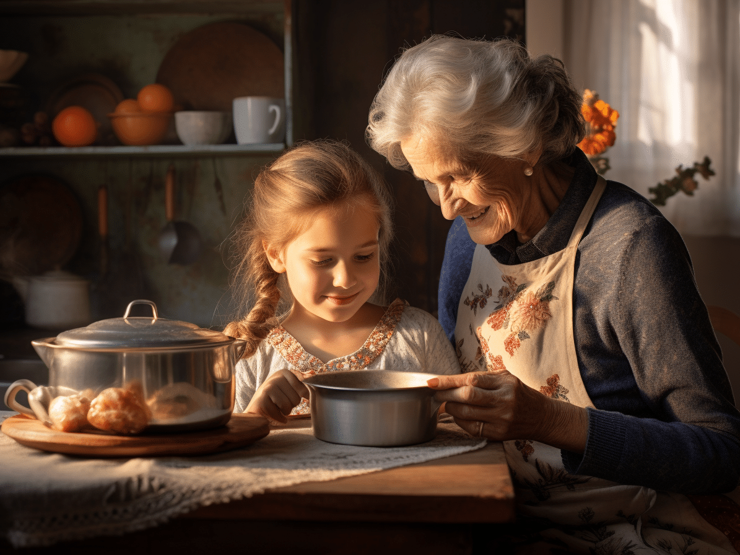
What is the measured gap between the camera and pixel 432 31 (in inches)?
98.3

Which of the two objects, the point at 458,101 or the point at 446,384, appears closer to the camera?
the point at 446,384

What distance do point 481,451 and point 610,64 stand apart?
7.90ft

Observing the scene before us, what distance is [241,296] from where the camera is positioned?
1.64 meters

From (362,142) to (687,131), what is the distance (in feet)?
4.43

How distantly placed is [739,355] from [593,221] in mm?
2027

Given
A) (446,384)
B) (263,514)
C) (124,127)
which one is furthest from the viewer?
(124,127)

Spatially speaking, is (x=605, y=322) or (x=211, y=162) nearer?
(x=605, y=322)

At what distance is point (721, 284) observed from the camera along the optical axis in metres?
2.95

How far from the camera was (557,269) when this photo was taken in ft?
4.16

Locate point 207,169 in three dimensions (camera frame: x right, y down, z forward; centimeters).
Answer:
(-60, -40, 263)

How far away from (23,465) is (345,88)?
78.9 inches

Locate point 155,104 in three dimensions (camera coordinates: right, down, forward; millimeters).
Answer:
(-708, -570, 2321)

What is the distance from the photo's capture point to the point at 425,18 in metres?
2.50

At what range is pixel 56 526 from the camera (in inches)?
26.9

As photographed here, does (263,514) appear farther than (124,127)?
No

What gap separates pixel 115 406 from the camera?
0.80m

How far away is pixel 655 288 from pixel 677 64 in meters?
2.07

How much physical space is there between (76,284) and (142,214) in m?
0.38

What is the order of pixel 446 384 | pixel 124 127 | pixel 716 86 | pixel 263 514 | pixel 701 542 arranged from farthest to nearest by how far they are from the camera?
pixel 716 86
pixel 124 127
pixel 701 542
pixel 446 384
pixel 263 514

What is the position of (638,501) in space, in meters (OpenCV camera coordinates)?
(0.43, 0.36, 1.15)

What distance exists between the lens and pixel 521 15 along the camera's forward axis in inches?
97.7

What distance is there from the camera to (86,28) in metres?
2.60
